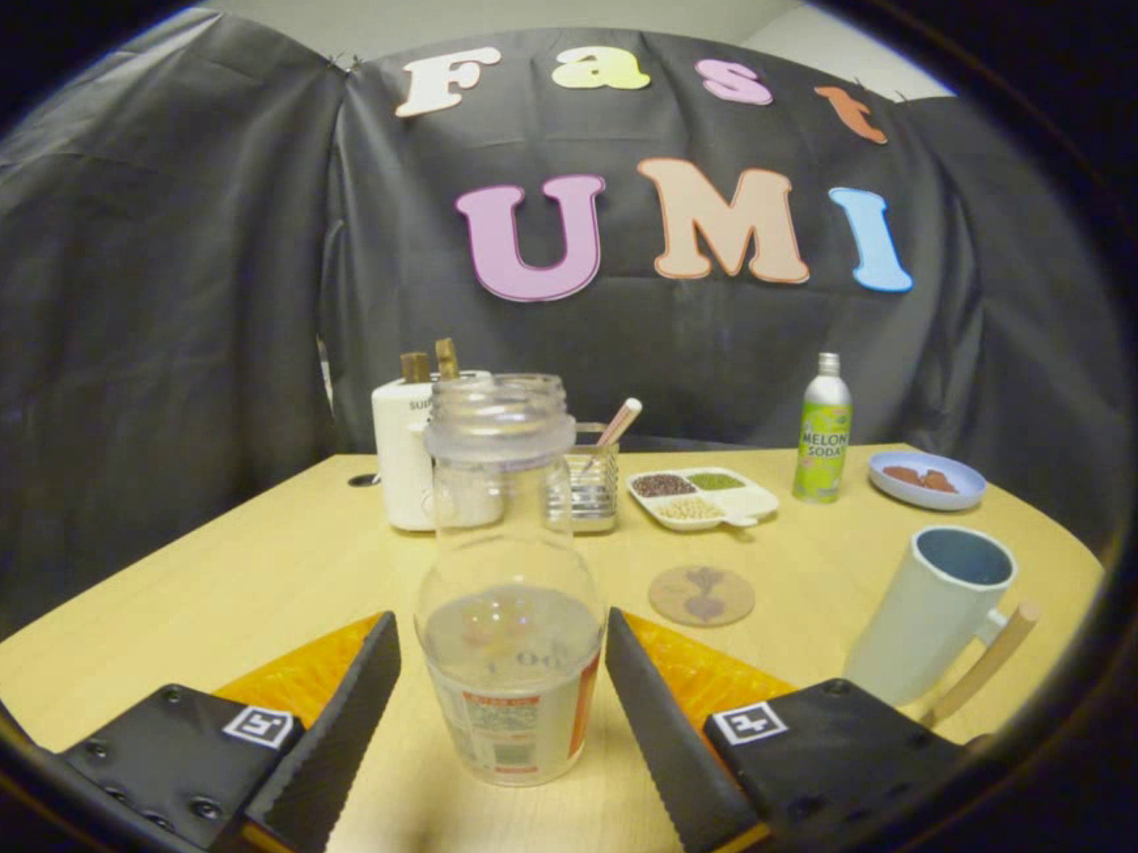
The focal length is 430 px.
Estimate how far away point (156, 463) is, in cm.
44.2
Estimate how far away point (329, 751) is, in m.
0.064
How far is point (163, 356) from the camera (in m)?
0.437
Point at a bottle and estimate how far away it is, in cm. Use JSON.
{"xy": [512, 610], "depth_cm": 10.7}
